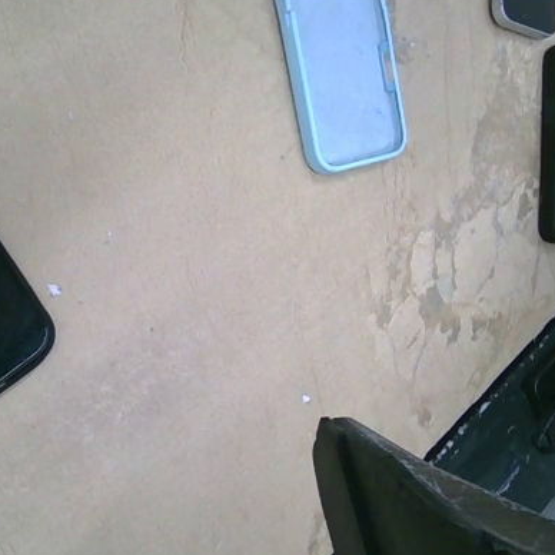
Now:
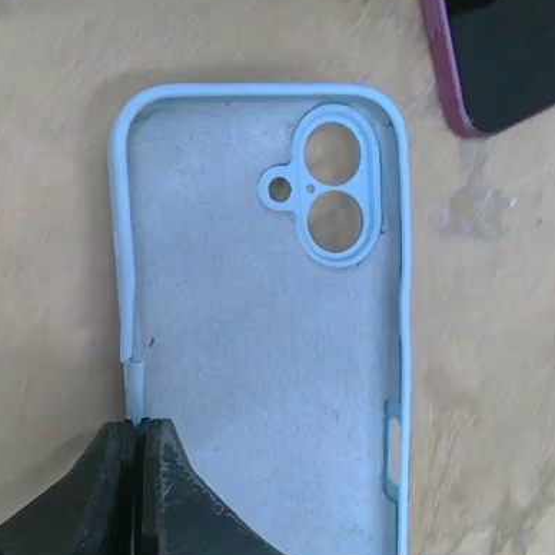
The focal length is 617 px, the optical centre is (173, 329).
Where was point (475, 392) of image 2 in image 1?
[411, 147]
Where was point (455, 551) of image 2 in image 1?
[416, 241]
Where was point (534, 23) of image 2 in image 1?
out of view
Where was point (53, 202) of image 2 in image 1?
[214, 27]
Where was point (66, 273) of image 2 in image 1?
[221, 61]
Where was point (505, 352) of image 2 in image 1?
[422, 126]
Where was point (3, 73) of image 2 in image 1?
out of view
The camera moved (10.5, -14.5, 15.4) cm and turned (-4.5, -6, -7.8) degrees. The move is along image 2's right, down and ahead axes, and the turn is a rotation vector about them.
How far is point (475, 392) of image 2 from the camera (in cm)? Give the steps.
Same point in image 1: (411, 147)
Lens distortion: small
Without the rotation = (411, 147) rotated by (4.5, 6, 7.8) degrees = (524, 124)
Disparity in y = 124 − 392 = -268 px
Pixels from centre = 124 − 329 = -205 px
Depth = (focal length × move down − pixels from centre × move ahead) ÷ disparity = (617 × (-14.5) − (-205) × 15.4) ÷ (-268) = (-8946.5 − (-3157)) ÷ (-268) = -5789.5 ÷ (-268) = 21.6 cm
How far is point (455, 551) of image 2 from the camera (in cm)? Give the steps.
Same point in image 1: (416, 241)
Lens distortion: small
Without the rotation = (416, 241) rotated by (4.5, 6, 7.8) degrees = (512, 226)
Disparity in y = 226 − 551 = -325 px
Pixels from centre = 226 − 329 = -103 px
Depth = (focal length × move down − pixels from centre × move ahead) ÷ disparity = (617 × (-14.5) − (-103) × 15.4) ÷ (-325) = (-8946.5 − (-1586.2)) ÷ (-325) = -7360.3 ÷ (-325) = 22.6 cm
